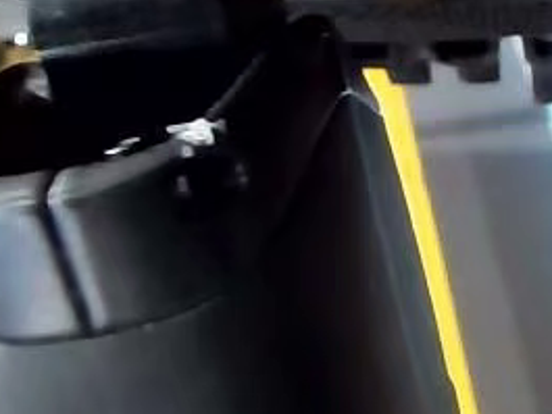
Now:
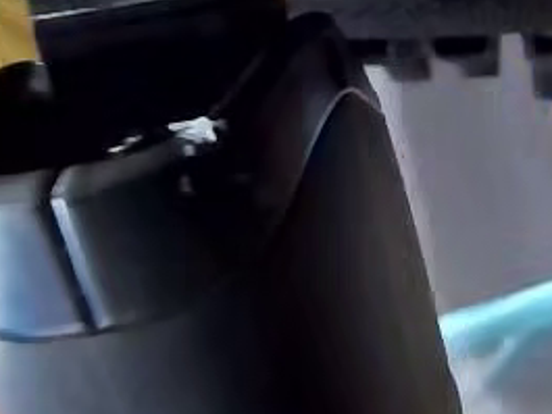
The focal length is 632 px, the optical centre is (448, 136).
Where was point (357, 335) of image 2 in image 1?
on the gripper
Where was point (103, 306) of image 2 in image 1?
moved
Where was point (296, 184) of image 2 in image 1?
on the gripper
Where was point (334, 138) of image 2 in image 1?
on the gripper
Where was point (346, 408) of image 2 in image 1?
on the gripper
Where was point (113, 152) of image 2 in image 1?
on the gripper
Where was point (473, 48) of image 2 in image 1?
on the gripper
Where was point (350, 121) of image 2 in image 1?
on the gripper
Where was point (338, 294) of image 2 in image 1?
on the gripper
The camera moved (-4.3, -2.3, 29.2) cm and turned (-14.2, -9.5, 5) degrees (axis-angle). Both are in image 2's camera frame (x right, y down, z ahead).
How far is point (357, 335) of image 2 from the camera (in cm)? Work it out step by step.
Same point in image 1: it moves with the camera, so can't triangulate
Estimated depth ≈ 6.7 cm
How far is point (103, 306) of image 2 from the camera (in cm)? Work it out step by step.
Same point in image 1: it moved, so can't triangulate
Estimated depth ≈ 5.3 cm
